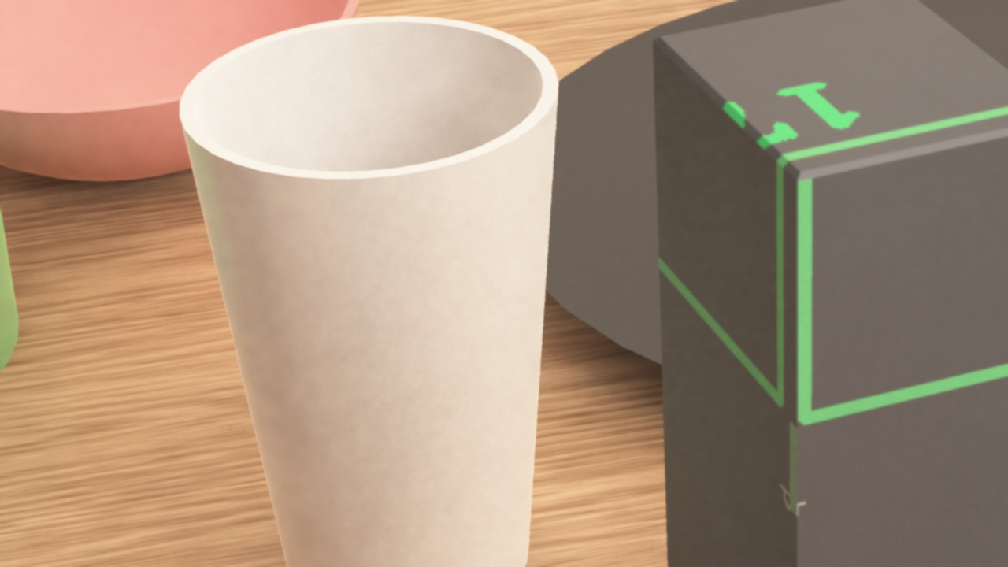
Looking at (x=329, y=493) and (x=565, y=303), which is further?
(x=565, y=303)

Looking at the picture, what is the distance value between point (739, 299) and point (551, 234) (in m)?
0.334

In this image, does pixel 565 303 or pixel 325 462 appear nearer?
pixel 325 462

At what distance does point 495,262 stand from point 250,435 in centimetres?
13.5

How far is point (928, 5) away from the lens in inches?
32.38

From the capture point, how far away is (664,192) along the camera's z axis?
392mm

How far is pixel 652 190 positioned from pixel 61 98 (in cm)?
19.6

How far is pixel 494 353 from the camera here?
21.85 inches

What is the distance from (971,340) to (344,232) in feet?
0.619

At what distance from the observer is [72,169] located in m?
0.752

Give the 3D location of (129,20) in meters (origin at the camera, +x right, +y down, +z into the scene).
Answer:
(-0.117, -0.082, 0.849)

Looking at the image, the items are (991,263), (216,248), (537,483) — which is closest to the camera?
(991,263)

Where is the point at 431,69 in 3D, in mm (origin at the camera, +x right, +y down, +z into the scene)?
(-16, -46, 587)

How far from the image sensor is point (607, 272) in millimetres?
690

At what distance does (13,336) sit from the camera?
0.700 metres

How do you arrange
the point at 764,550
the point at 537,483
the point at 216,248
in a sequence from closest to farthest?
the point at 764,550
the point at 216,248
the point at 537,483

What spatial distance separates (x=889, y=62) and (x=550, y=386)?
30.7cm

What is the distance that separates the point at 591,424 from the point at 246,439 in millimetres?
84

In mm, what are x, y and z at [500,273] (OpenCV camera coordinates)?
(-1, -2, 545)

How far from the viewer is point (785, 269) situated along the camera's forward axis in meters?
0.353

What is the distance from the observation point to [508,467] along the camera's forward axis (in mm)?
576

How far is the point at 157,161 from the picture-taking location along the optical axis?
752 millimetres
